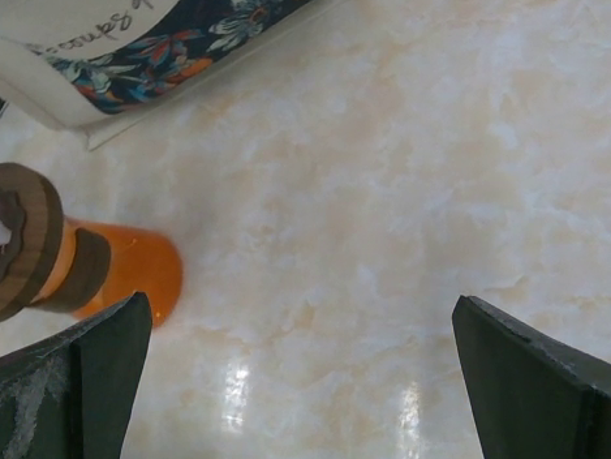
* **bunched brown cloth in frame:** No
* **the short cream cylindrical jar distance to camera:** No short cream cylindrical jar visible
* **range to the orange stand:** 369 mm
